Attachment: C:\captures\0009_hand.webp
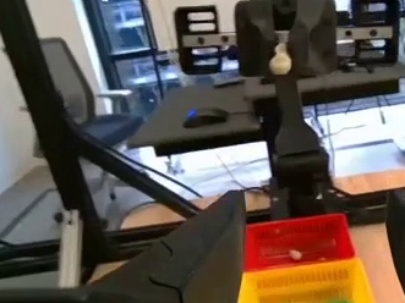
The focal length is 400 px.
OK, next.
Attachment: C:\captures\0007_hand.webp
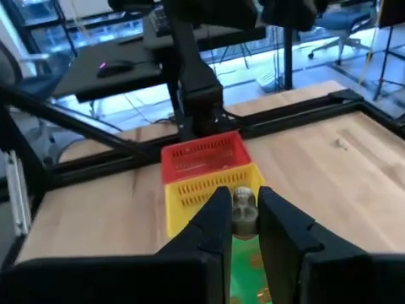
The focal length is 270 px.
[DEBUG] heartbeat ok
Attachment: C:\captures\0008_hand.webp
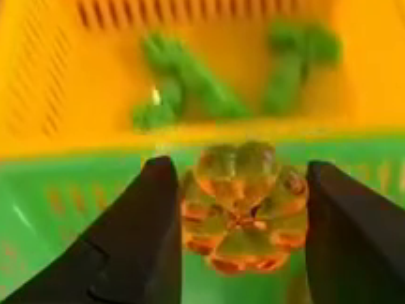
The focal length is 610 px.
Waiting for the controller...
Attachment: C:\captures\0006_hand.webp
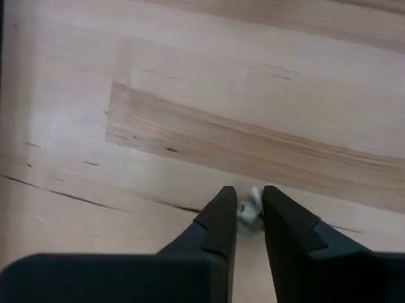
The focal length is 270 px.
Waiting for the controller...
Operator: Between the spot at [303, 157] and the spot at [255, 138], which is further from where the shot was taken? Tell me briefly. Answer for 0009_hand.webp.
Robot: The spot at [255, 138] lies farther out.
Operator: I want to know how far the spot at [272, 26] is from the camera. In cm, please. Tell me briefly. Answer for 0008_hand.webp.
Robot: Around 27 centimetres.
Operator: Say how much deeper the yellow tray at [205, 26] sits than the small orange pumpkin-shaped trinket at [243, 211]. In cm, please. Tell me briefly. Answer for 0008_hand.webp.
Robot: Depth difference is 18 centimetres.
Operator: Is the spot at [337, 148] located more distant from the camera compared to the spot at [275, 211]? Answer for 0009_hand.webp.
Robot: yes
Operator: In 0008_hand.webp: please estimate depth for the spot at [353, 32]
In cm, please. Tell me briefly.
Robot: The depth is 26 centimetres.
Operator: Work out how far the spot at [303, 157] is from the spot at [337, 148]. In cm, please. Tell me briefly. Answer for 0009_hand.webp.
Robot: Close to 250 centimetres.
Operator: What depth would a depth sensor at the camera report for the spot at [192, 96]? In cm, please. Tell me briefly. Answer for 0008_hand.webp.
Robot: The spot at [192, 96] sits about 26 centimetres away.
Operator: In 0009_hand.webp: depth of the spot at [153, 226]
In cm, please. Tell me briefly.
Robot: It's 76 centimetres away.
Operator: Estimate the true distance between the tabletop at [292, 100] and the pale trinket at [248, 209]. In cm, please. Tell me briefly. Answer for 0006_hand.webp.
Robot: About 4 centimetres, straight-line.
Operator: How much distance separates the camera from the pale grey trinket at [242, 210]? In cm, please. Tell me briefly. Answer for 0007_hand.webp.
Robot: It's about 10 centimetres away.
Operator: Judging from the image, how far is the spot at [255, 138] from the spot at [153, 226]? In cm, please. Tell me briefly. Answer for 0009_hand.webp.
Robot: Straight line: 40 centimetres.
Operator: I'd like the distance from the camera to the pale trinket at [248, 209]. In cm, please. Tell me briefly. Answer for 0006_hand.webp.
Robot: Looks like 10 centimetres.
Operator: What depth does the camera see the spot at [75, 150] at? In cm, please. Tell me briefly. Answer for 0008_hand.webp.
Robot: The camera is 19 centimetres from the spot at [75, 150].
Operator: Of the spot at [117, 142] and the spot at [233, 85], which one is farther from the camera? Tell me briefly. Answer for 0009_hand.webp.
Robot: The spot at [117, 142] is further.
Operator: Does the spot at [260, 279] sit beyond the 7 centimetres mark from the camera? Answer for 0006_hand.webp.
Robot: yes
